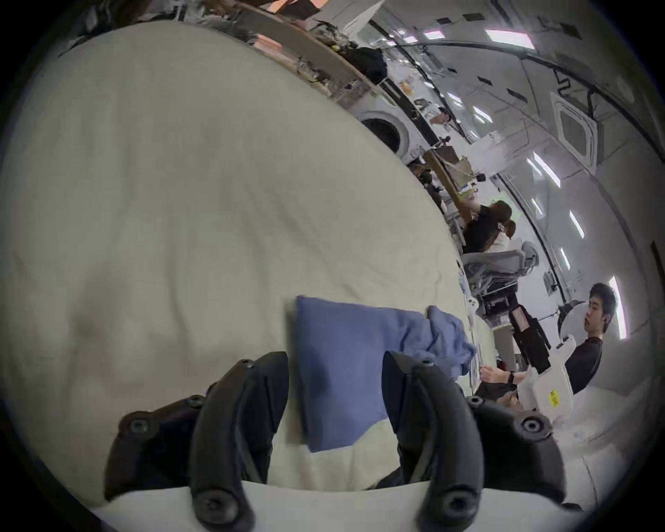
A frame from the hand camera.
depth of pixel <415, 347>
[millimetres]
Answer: I'd say 258 millimetres.
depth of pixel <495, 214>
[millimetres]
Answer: I'd say 1226 millimetres.
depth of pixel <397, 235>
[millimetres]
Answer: I'd say 396 millimetres.
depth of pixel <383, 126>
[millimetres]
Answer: I'd say 1039 millimetres.
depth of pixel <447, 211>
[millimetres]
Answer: I'd say 4067 millimetres.
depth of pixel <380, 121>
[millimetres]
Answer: I'd say 1003 millimetres.
